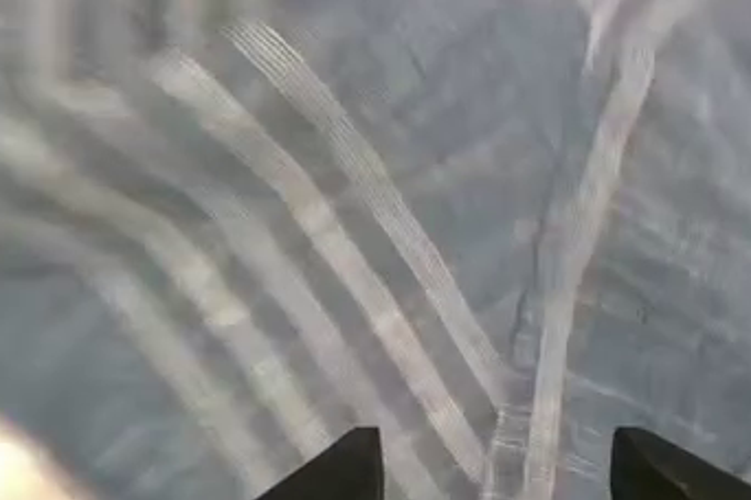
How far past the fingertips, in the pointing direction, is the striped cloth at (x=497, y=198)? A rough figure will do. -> 111 mm
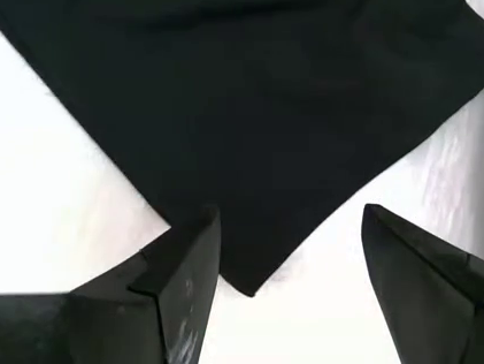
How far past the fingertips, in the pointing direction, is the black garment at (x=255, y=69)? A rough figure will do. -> 99 mm
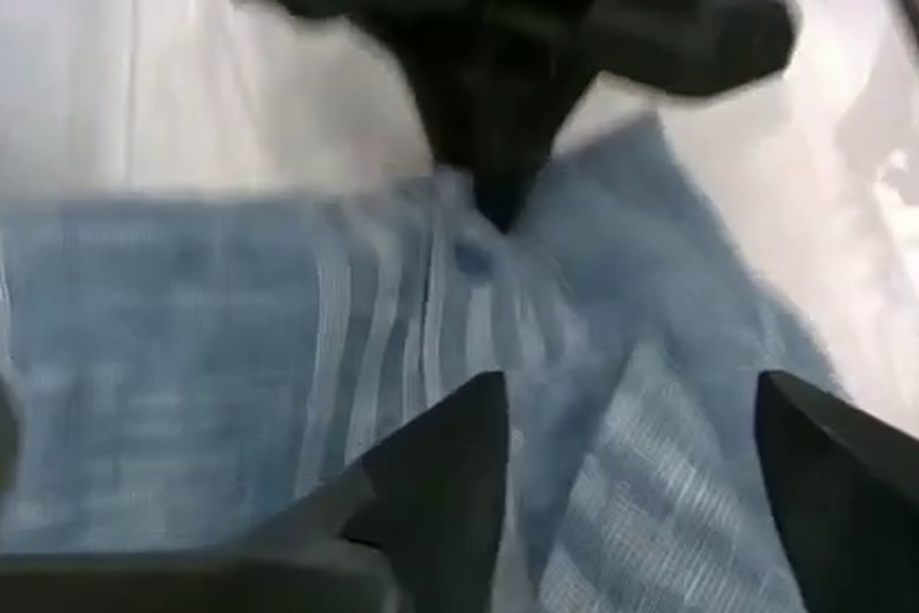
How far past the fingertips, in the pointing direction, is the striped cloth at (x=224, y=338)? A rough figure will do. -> 108 mm
